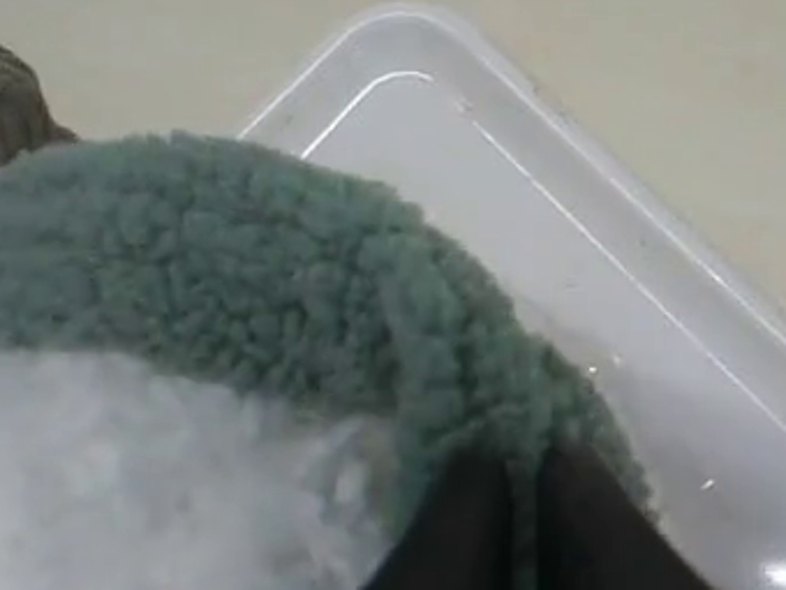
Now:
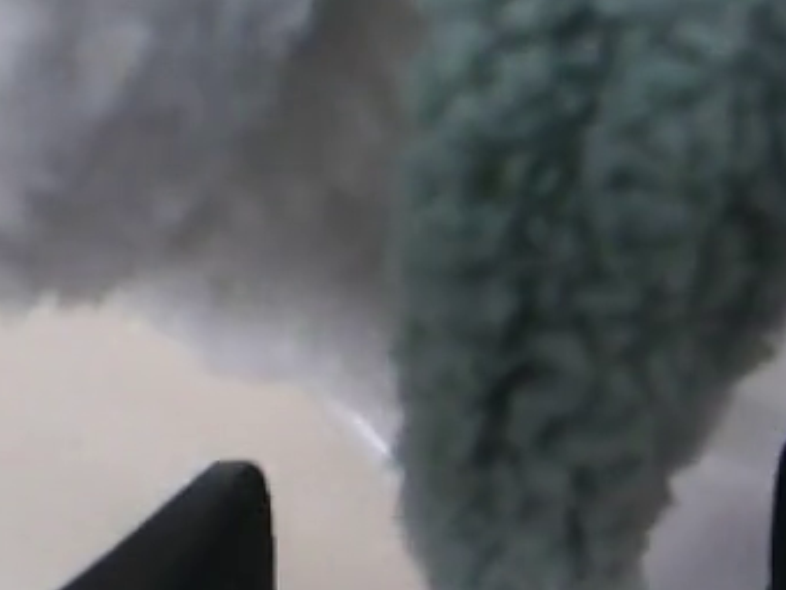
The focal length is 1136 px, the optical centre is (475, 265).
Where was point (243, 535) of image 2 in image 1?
on the gripper
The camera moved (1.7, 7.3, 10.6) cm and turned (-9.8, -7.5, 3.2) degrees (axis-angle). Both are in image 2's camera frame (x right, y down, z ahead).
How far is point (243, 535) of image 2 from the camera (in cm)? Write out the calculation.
In image 1: it moves with the camera, so can't triangulate
Depth ≈ 10.8 cm
